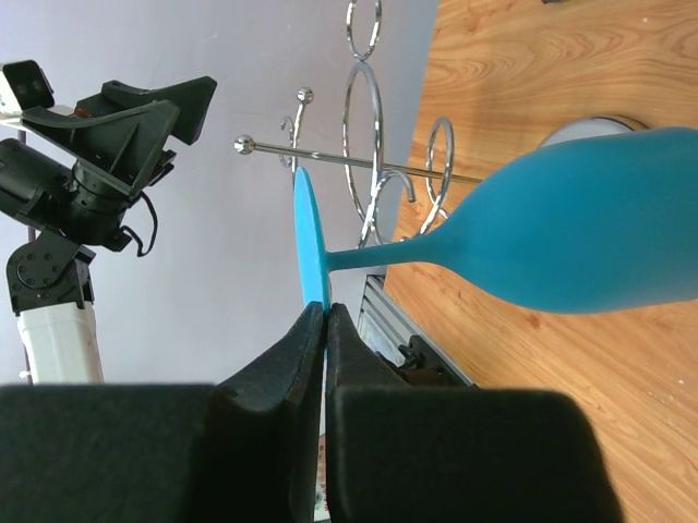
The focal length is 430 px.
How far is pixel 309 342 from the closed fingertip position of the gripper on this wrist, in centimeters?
4.5

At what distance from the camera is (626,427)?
339 millimetres

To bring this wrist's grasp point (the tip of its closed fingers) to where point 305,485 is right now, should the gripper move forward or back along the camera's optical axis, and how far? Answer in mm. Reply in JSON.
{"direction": "back", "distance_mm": 79}

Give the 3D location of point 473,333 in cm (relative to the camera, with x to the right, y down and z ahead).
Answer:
(15.9, 9.4, 52.7)

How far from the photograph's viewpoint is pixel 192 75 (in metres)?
0.624

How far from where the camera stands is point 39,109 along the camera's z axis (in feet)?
1.132

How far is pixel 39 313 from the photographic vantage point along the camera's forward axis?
394 millimetres

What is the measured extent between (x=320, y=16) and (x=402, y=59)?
0.154m

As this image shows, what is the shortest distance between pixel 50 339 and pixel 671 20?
1.945ft

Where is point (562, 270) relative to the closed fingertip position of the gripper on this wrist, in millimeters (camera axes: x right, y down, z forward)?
(85, -15, 4)

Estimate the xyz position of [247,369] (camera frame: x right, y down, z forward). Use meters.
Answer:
(-0.021, 0.023, 0.089)

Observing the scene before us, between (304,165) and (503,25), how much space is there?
36.1 centimetres

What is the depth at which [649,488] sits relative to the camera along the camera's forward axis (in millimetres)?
321

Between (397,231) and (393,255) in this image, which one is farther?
(397,231)

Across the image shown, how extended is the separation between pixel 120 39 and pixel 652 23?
618 millimetres

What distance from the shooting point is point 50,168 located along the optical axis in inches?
16.31

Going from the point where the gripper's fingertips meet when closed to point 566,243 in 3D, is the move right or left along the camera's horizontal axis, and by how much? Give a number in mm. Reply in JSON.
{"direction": "right", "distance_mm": 85}

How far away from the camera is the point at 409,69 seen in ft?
2.363

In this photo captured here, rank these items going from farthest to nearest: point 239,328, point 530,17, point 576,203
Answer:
point 239,328 → point 530,17 → point 576,203

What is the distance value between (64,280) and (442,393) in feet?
1.524

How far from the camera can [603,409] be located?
35.8 cm

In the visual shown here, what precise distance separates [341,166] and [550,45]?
38.4 cm

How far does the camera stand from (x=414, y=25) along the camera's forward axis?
2.291 ft

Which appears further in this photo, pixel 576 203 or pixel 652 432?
pixel 652 432

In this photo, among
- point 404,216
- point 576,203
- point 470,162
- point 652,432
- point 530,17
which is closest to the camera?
point 576,203

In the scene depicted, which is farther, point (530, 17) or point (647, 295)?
point (530, 17)

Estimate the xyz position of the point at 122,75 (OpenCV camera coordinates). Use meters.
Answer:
(-0.317, -0.260, 0.597)
